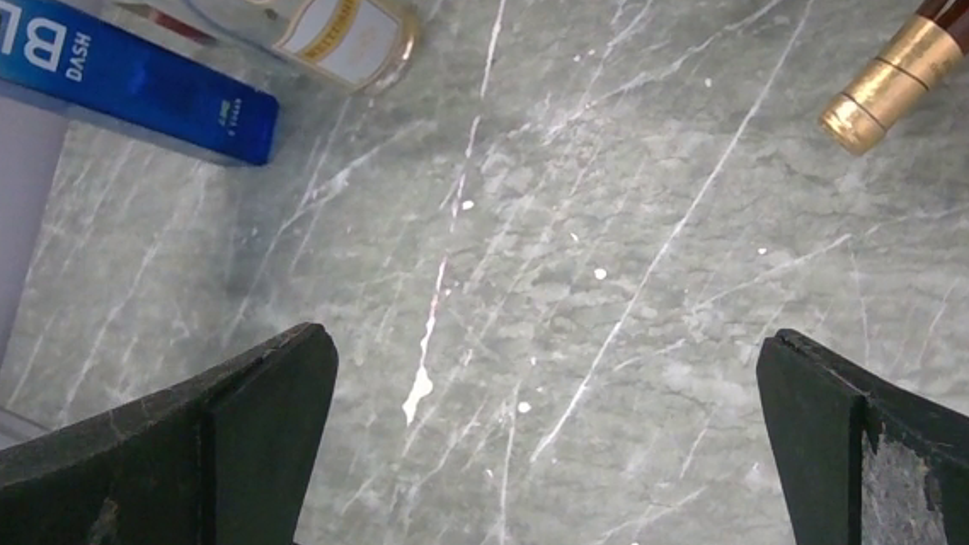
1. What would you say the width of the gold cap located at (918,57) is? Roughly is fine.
Roughly 27 millimetres.
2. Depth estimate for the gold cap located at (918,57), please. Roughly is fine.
Roughly 320 millimetres.
